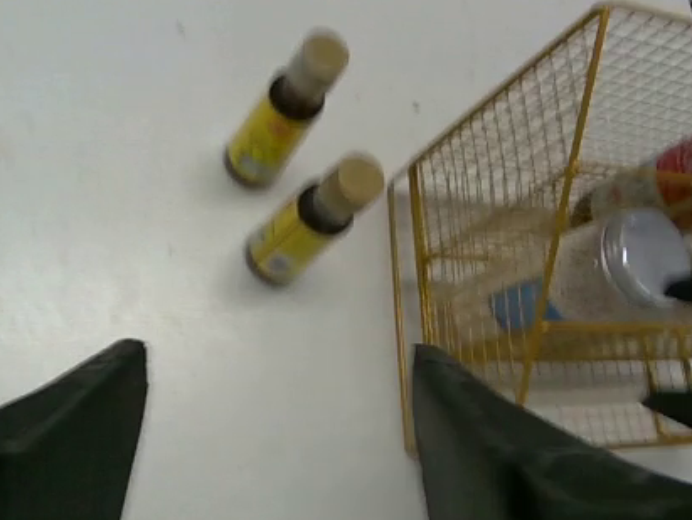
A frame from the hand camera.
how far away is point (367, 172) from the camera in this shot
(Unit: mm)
Its depth is about 357 mm.
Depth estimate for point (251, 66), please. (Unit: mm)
523 mm.
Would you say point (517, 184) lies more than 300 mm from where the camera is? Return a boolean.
True
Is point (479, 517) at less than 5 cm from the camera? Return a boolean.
False
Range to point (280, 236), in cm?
It's about 42.0 cm away.
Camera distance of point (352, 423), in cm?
Its depth is about 47.7 cm.
